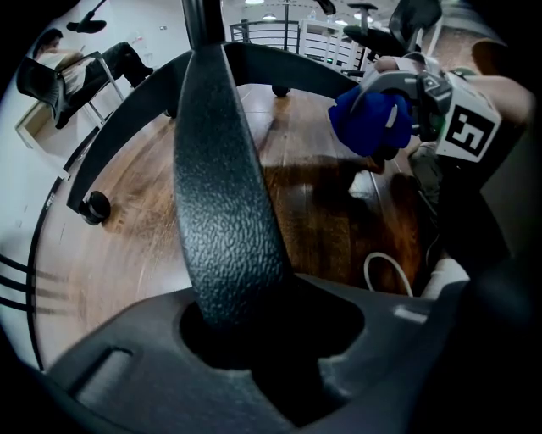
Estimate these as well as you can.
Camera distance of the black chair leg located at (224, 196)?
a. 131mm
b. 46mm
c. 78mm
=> c.
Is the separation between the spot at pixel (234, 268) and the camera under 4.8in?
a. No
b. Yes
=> b.
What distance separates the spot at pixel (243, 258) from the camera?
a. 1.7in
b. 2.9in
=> b.
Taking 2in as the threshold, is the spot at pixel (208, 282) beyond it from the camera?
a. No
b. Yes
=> b.
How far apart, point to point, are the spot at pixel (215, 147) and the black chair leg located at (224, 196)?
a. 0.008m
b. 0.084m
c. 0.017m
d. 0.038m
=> d.
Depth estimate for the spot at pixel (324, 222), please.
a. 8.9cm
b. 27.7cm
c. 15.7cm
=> c.
